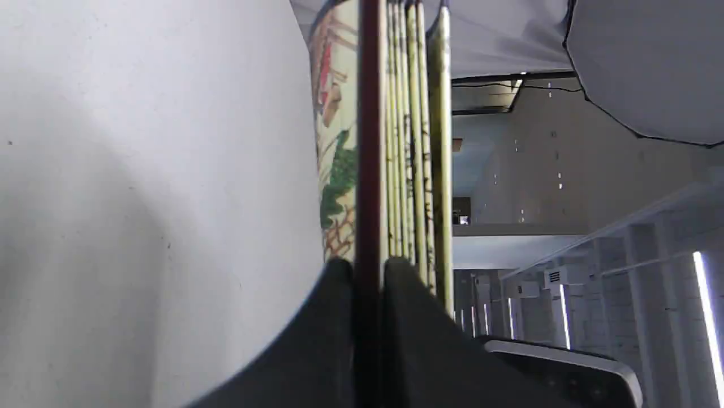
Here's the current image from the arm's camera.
What is the distance between the camera and the spot at (483,138) in m? Reply in plain English.
Answer: In camera coordinates, the spot at (483,138) has a depth of 6.1 m.
What is the distance between the camera and the spot at (124,78) in m? Reply in plain English.
Answer: In camera coordinates, the spot at (124,78) has a depth of 0.2 m.
What is the distance between the camera and the spot at (590,326) in m? Reply in plain English.
Answer: In camera coordinates, the spot at (590,326) has a depth of 4.9 m.
What is the distance between the camera and the spot at (595,68) in m? Reply in plain English.
Answer: In camera coordinates, the spot at (595,68) has a depth of 2.1 m.
